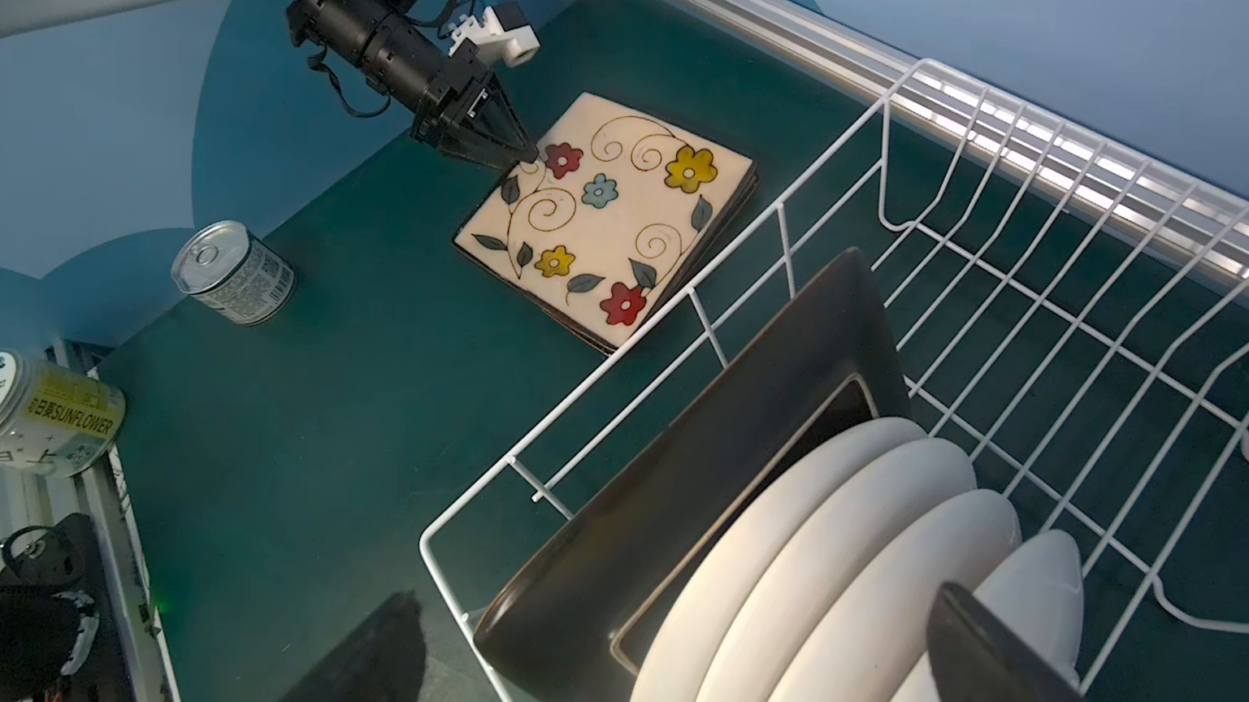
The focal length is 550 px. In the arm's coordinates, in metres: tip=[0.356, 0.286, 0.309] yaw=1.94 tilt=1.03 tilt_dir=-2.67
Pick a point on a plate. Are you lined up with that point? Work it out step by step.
Plate: pixel (726, 576)
Going straight down, the gripper lands at: (711, 638)
Offset right in the picture ≈ 0.007 m
Offset up in the picture ≈ 0.018 m
Picture right, in the arm's axes = (cos(yaw), sin(yaw)) = (cos(1.94), sin(1.94)) = (-0.361, 0.933)
Picture up, in the arm's axes = (-sin(yaw), cos(yaw)) = (-0.933, -0.361)
Move = offset right · picture right + offset up · picture up = 0.007 · (-0.361, 0.933) + 0.018 · (-0.933, -0.361) = (-0.019, 0.000) m
Goal = tip + move = (0.356, 0.286) + (-0.019, 0.000) = (0.337, 0.286) m
Length of the move = √((-0.019)² + 0.000²) = 0.019 m
Lined up (within 0.02 m)? 0.019 < 0.02, so yes
